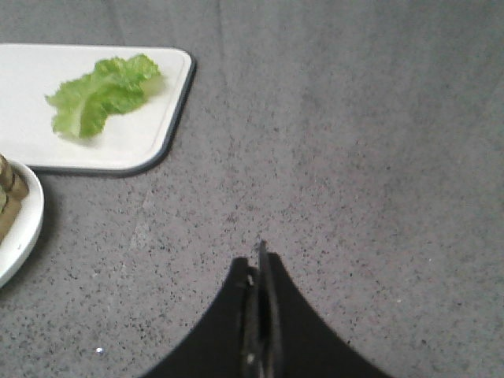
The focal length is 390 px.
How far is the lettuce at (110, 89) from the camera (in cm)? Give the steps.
True span ≈ 13.9 cm
Opposite edges: (52, 126), (154, 63)
Span in the image = √((154 - 52)² + (126 - 63)²) = 120 px
Distance = focal length · true span / span in the image = 390 · 13.9 / 120 = 45.2 cm
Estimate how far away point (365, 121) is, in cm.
43.9
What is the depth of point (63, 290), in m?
0.310
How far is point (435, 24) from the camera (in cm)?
59.5
